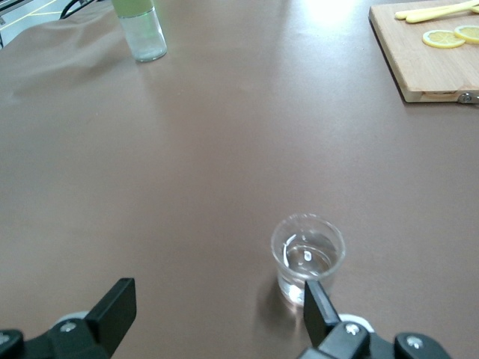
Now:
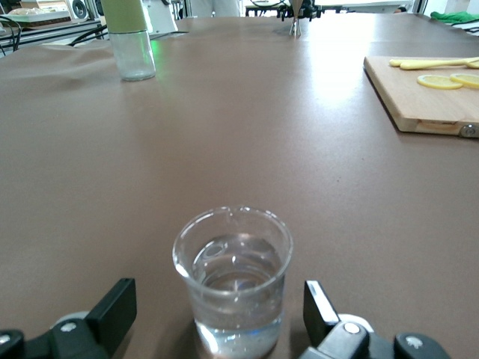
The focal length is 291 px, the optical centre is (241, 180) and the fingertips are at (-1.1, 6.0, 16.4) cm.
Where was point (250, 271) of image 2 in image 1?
[316, 252]
